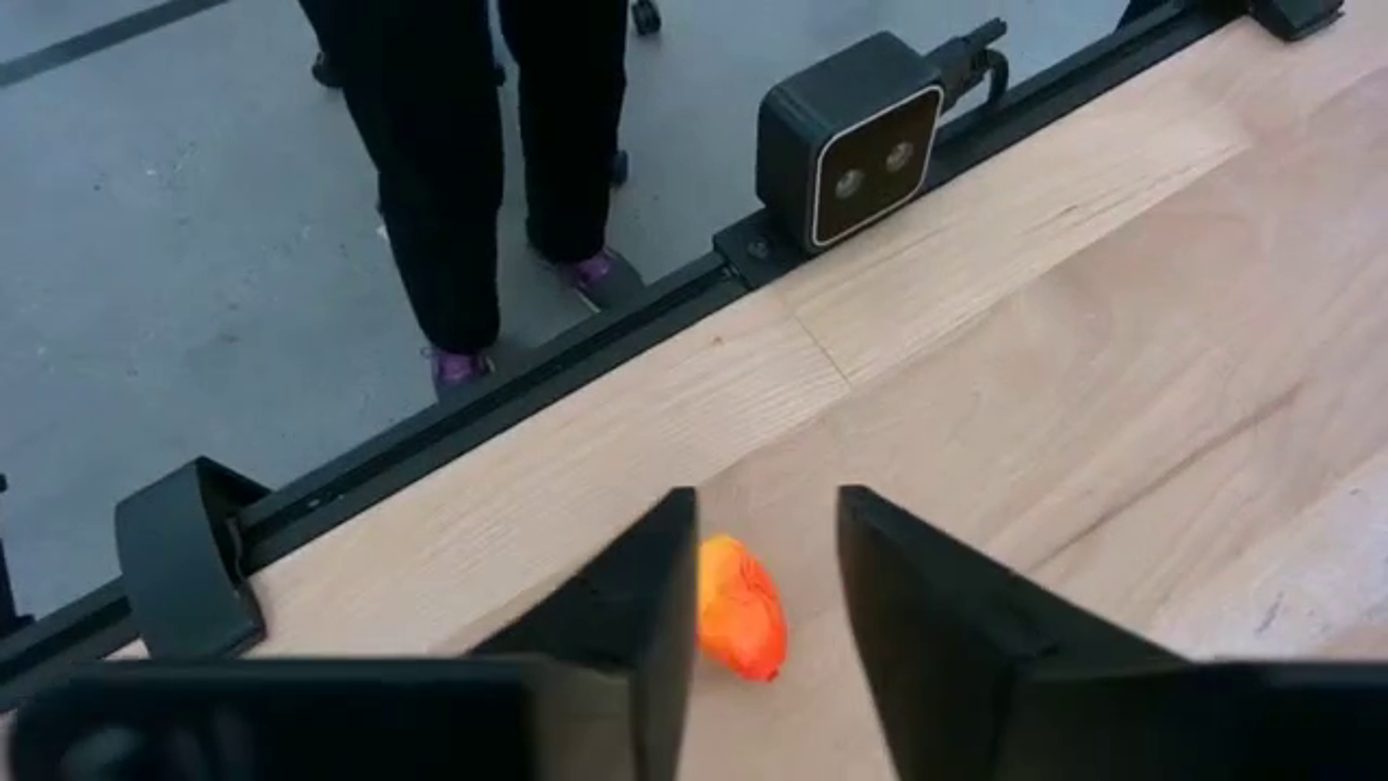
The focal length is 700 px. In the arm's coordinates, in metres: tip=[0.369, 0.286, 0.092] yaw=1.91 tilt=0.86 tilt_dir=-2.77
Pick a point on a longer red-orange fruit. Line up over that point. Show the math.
Longer red-orange fruit: at (744, 638)
Going straight down, the gripper lands at: (753, 597)
Offset right in the image ~ -0.002 m
Offset up in the image ~ -0.008 m
Image right, in the arm's axes = (cos(yaw), sin(yaw)) = (cos(1.91), sin(1.91)) = (-0.333, 0.943)
Image up, in the arm's axes = (-sin(yaw), cos(yaw)) = (-0.943, -0.333)
Move = offset right * image right + offset up * image up = -0.002 * (-0.333, 0.943) + (-0.008) * (-0.943, -0.333) = (0.008, 0.001) m
Goal = tip + move = (0.369, 0.286) + (0.008, 0.001) = (0.377, 0.287) m
Distance to move = sqrt(0.008**2 + 0.001**2) = 0.008 m
Already lined up (within 0.02 m)? 0.008 < 0.02, so yes
